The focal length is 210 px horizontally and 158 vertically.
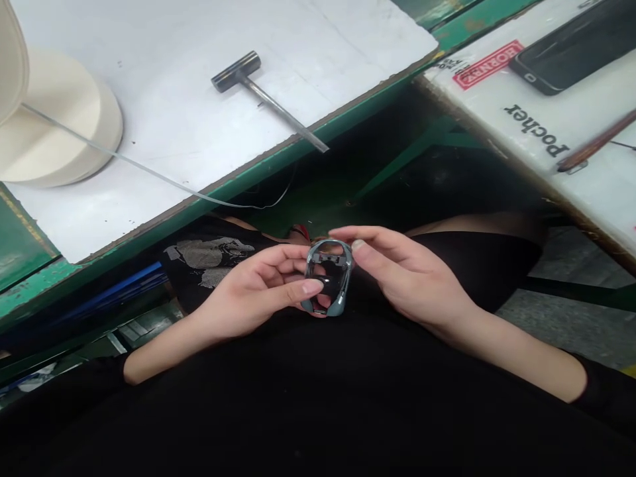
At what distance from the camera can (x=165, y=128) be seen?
249 millimetres

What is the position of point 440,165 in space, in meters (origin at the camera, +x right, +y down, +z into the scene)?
(0.563, -0.454, 1.100)

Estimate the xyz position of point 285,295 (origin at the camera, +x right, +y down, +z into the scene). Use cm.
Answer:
(-3.1, 6.9, 18.7)

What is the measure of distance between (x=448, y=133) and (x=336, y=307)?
39.4cm

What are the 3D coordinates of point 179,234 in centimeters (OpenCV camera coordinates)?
(-30.6, -1.1, 41.6)

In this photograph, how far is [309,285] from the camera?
194 mm

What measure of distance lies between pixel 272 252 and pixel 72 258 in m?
0.293

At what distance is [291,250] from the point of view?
0.222 m

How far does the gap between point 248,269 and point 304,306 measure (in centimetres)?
7.8

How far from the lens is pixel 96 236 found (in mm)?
241

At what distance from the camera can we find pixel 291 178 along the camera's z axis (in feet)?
2.262

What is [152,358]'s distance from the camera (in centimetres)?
19.4

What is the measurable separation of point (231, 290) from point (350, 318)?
13.6 cm

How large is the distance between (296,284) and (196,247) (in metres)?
0.317

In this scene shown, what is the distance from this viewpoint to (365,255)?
0.643ft

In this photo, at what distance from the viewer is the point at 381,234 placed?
8.87 inches

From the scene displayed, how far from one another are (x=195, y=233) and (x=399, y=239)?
1.318 feet

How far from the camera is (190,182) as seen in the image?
24.9 centimetres
